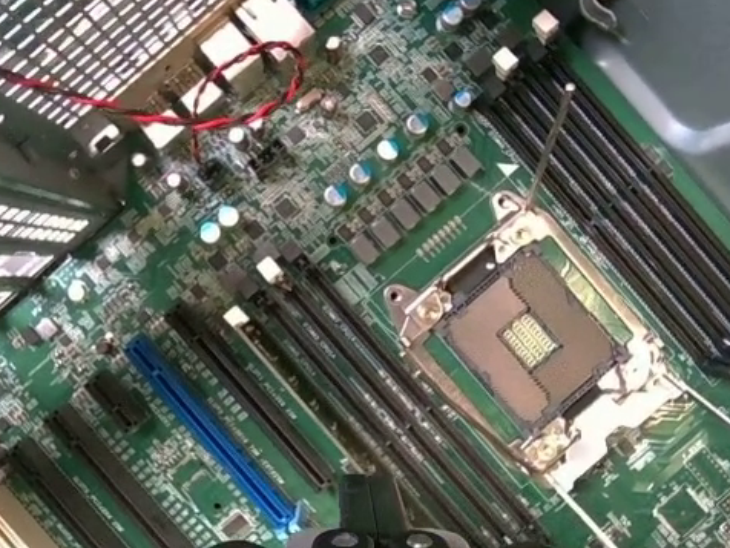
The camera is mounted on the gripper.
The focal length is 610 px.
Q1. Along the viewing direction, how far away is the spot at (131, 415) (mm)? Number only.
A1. 221

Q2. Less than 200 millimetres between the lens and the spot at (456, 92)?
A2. no

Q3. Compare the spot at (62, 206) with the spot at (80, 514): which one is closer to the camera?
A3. spot at (62, 206)

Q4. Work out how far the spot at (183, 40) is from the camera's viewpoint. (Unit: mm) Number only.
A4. 200

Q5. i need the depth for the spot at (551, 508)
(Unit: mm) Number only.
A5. 243

